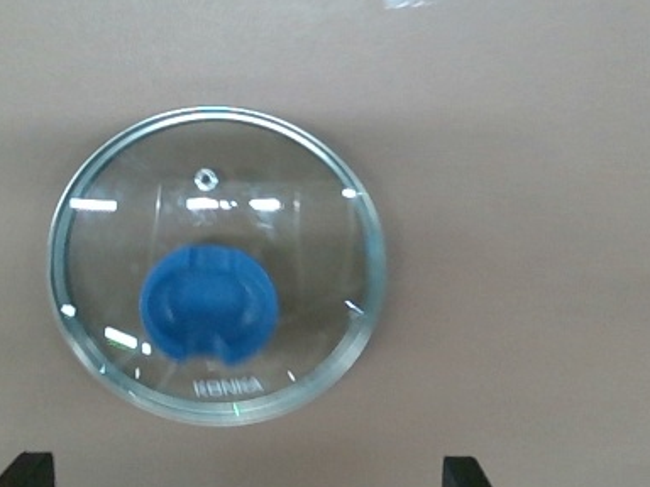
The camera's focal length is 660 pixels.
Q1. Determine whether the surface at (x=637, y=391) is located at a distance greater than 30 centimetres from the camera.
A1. Yes

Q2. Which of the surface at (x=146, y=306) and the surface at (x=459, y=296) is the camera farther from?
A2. The surface at (x=459, y=296)

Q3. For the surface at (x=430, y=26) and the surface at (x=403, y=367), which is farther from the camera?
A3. The surface at (x=403, y=367)

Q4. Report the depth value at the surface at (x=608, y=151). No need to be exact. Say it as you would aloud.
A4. Thirty-four centimetres

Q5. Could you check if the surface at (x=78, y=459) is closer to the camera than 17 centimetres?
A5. No

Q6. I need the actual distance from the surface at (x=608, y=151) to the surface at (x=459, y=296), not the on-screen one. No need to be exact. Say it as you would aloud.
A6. Eleven centimetres

